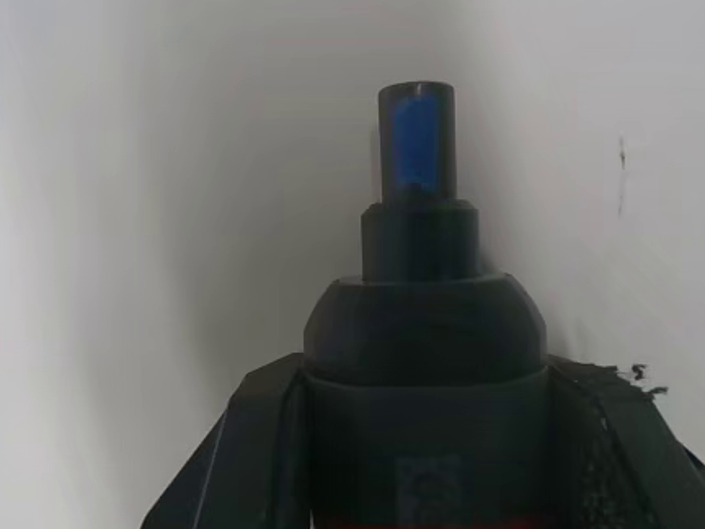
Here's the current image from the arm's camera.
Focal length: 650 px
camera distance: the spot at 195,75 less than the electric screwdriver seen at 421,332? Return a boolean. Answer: False
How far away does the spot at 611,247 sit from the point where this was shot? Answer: 97 mm or so.
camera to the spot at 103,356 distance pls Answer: 115 mm.
